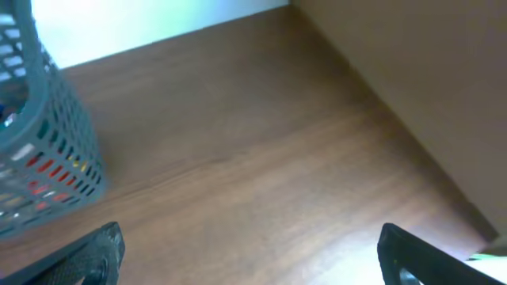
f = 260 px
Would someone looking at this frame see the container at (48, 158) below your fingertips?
No.
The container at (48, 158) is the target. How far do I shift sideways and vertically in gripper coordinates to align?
Left: 26.1 cm and down: 8.4 cm.
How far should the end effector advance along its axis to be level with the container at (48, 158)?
21.4 cm.
